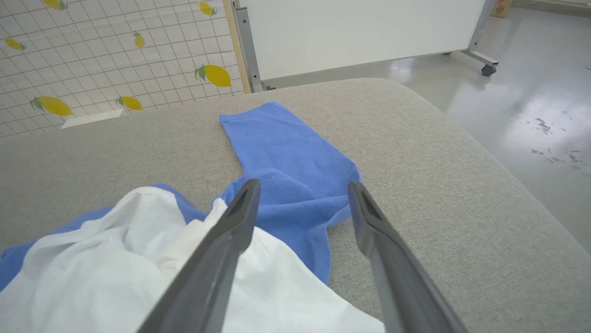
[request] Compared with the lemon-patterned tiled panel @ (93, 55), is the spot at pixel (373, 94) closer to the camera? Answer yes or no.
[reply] Yes.
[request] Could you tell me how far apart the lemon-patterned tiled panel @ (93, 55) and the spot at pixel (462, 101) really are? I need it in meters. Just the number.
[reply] 1.460
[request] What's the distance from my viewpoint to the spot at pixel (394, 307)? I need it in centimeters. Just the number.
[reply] 6.3
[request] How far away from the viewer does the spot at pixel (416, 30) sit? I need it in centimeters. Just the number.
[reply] 108.5
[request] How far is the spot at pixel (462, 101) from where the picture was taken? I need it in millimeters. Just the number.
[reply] 1036
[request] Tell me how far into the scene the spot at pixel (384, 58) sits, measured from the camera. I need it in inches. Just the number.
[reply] 45.4
